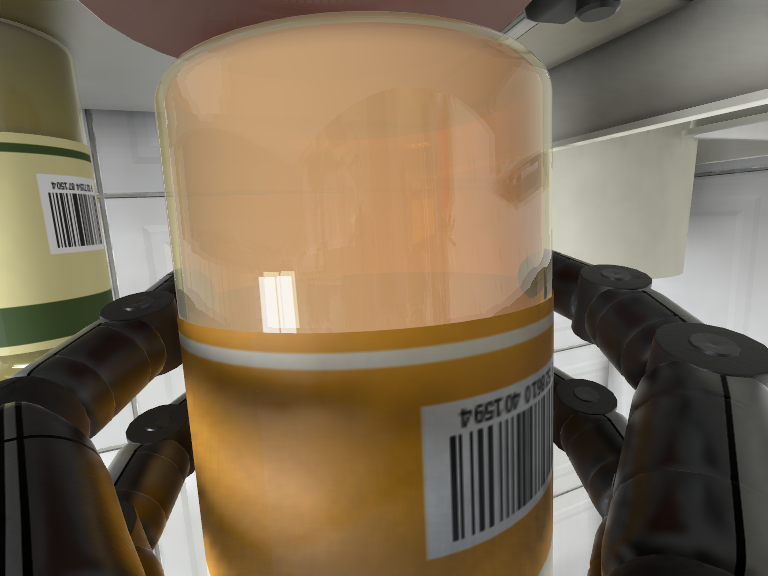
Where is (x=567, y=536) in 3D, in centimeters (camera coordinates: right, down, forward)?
(29.8, 40.4, 68.6)

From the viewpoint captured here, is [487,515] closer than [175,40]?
Yes

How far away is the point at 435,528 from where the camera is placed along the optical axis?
8.0cm

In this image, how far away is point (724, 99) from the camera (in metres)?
0.193

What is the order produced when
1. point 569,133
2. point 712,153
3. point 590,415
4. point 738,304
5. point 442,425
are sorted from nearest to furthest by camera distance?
1. point 442,425
2. point 590,415
3. point 569,133
4. point 712,153
5. point 738,304

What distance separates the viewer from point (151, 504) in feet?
0.317

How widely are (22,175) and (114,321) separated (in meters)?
0.175

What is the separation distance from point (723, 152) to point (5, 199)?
605mm

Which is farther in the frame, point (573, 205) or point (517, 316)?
point (573, 205)

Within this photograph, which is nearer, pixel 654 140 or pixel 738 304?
pixel 654 140

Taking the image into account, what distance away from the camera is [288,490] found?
0.262 ft

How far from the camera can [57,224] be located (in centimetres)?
22.0

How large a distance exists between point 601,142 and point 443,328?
1.208 feet

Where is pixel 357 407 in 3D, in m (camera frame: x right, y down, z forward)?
(-0.005, 0.021, 0.075)

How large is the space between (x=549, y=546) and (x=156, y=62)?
320 mm

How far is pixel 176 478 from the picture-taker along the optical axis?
0.107 metres

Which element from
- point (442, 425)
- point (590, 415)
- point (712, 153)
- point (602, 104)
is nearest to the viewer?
point (442, 425)

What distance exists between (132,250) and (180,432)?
33.7 centimetres

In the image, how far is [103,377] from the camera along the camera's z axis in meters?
0.081

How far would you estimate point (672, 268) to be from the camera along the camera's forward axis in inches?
15.20

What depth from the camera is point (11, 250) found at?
0.207 metres

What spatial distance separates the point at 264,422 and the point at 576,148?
0.392m

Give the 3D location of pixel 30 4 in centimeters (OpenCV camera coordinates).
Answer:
(-16.1, -12.9, 19.2)
